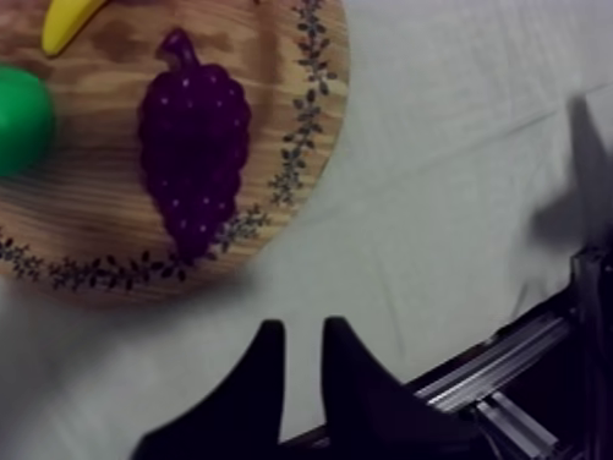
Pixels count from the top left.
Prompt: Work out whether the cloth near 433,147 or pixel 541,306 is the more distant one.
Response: pixel 541,306

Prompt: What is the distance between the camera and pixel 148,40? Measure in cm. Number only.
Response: 28.9

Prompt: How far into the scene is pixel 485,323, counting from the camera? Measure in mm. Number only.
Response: 395

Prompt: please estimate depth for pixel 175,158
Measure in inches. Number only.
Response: 10.3

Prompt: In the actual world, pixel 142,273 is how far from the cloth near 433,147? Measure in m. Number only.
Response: 0.234

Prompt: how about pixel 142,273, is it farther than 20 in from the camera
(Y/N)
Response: N

